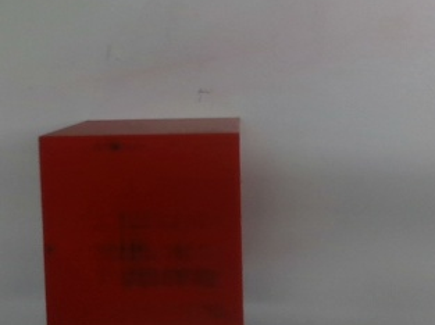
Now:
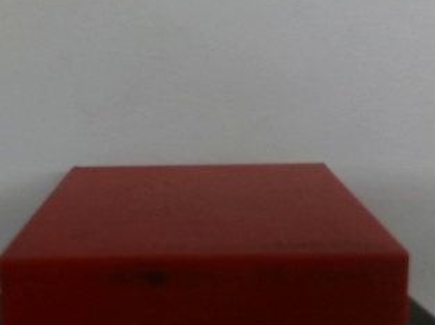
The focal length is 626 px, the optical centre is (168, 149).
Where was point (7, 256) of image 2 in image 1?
on the gripper
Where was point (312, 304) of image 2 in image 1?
moved
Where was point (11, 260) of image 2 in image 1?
on the gripper
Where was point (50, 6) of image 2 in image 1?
out of view
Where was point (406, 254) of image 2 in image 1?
moved
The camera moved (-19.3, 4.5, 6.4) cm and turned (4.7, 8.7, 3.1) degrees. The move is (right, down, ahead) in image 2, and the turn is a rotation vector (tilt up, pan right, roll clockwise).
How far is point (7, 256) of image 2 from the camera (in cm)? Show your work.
Same point in image 1: it moves with the camera, so can't triangulate
Depth ≈ 7.9 cm
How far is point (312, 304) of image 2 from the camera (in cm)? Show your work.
Same point in image 1: it moved, so can't triangulate
Depth ≈ 8.0 cm
